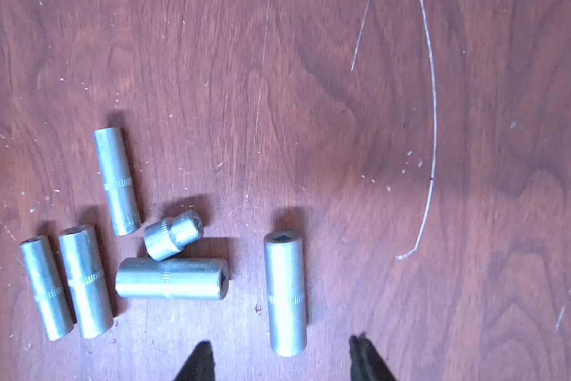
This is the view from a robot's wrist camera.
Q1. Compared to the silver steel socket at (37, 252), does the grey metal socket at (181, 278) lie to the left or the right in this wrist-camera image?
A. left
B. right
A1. B

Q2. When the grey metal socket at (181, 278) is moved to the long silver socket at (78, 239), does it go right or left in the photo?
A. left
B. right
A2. A

